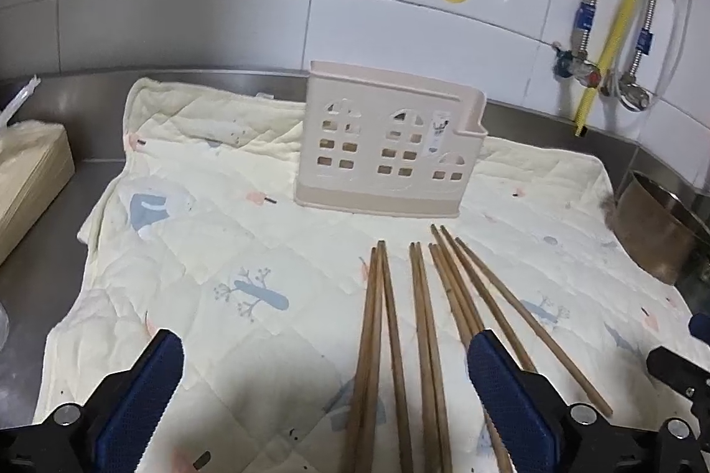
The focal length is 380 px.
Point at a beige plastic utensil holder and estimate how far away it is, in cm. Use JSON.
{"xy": [388, 142], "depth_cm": 36.4}
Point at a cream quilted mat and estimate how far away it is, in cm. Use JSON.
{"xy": [223, 263], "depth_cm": 31.6}
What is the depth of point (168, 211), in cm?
35.3
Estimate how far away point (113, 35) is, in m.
0.380
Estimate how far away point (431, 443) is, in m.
0.208
